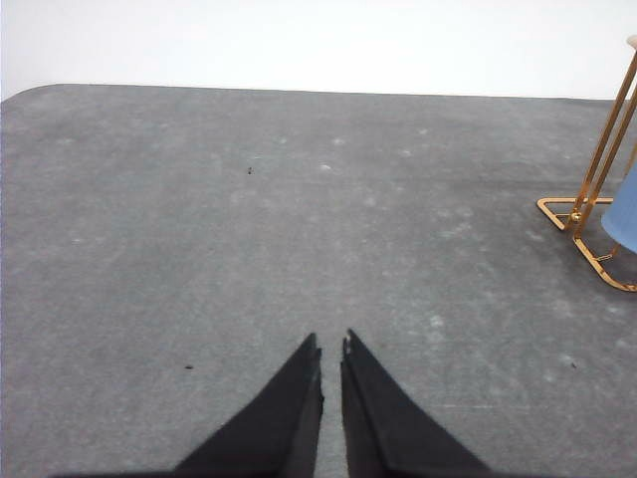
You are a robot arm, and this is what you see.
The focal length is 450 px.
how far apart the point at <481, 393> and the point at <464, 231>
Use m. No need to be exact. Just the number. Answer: 0.17
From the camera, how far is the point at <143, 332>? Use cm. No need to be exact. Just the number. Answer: 27
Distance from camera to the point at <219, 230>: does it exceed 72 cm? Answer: No.
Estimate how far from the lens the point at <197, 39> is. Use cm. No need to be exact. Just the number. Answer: 65
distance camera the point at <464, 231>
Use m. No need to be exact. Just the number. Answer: 0.38
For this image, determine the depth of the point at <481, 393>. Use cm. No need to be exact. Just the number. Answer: 25
